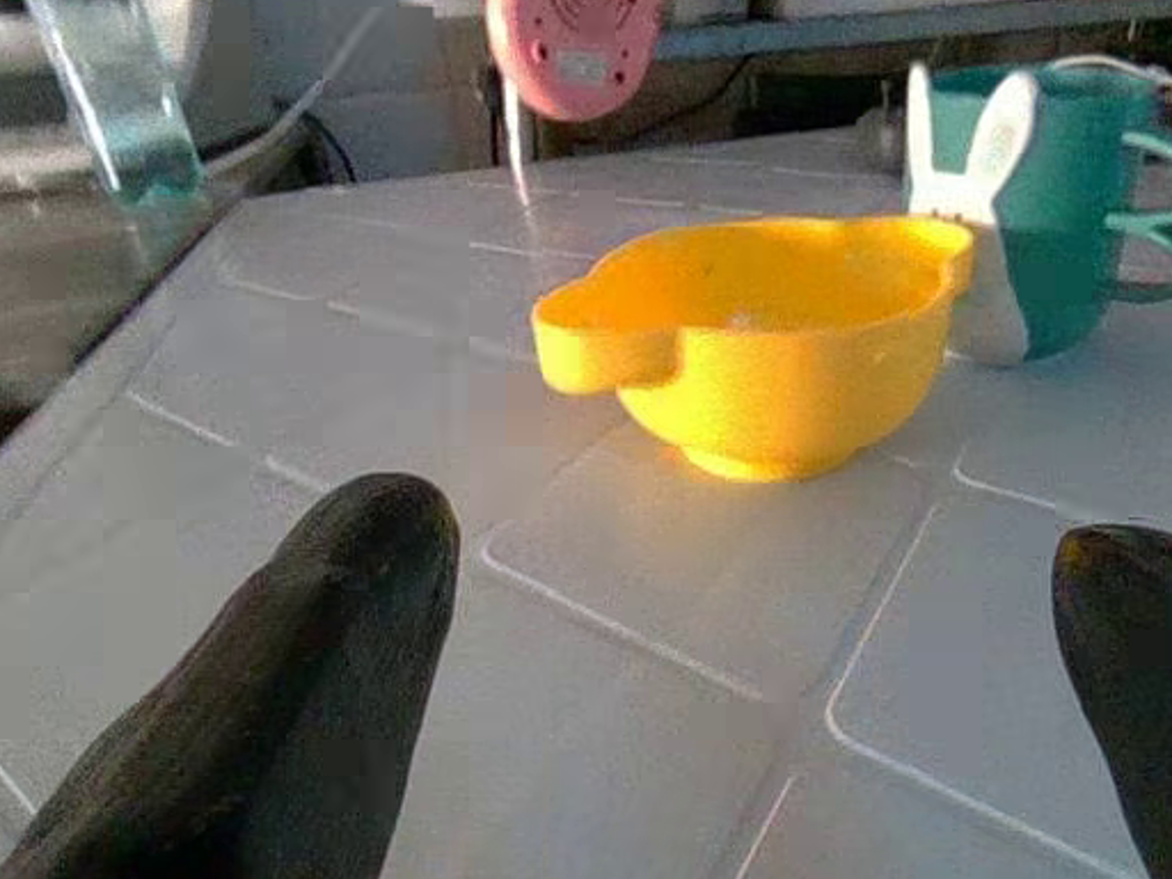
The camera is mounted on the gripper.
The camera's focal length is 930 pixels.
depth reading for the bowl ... 23.6 centimetres.
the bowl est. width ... 11.4 centimetres.
